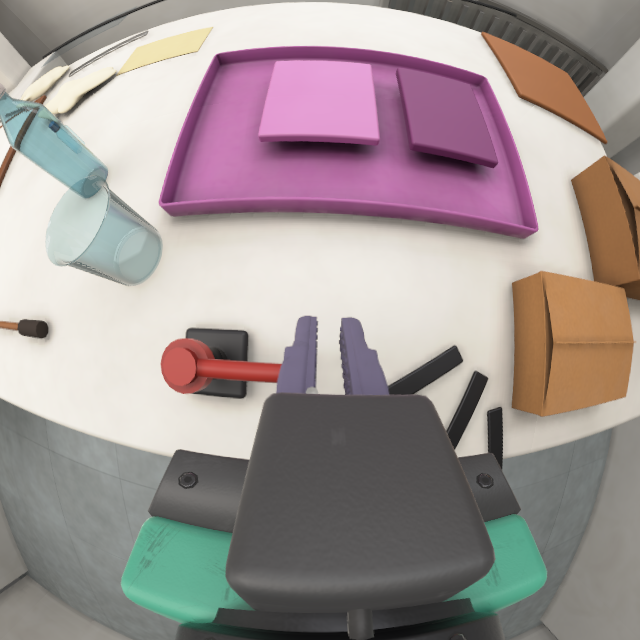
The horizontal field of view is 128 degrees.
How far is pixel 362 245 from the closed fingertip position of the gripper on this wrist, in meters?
0.19

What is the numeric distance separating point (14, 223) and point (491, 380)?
90.4 cm

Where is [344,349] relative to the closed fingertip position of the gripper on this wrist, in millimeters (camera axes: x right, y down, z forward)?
(7, 8, -33)

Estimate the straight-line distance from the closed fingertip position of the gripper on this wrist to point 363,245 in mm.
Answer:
188

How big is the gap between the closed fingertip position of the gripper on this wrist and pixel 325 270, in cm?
16.5

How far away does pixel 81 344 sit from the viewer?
1.007 feet

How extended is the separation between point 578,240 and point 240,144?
0.56 meters

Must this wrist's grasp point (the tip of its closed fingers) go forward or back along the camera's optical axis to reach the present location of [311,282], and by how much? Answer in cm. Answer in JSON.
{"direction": "forward", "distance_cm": 15.1}

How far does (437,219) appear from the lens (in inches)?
12.37

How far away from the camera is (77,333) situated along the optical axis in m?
0.31

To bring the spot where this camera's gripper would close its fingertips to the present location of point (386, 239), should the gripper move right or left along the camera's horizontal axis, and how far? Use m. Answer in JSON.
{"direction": "right", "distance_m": 0.074}

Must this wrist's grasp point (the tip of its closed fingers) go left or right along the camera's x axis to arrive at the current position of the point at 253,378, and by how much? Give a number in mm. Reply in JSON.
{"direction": "left", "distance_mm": 57}

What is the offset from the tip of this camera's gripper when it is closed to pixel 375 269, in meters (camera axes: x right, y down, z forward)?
(0.059, -0.064, 0.154)

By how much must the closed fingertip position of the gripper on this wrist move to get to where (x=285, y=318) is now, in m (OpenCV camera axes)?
(-0.043, -0.007, 0.146)

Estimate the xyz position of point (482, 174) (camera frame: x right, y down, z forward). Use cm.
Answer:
(23.8, -21.4, 33.6)

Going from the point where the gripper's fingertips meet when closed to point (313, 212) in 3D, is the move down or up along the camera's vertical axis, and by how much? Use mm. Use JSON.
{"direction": "up", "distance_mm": 133}

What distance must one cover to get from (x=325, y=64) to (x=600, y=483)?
247.4cm

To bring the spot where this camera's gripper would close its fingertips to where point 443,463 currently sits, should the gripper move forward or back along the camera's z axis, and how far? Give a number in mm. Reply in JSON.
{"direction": "back", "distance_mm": 134}

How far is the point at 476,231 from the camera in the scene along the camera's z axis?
1.084 feet

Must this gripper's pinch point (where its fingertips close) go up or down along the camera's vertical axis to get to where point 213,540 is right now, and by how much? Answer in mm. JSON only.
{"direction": "down", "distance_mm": 34}
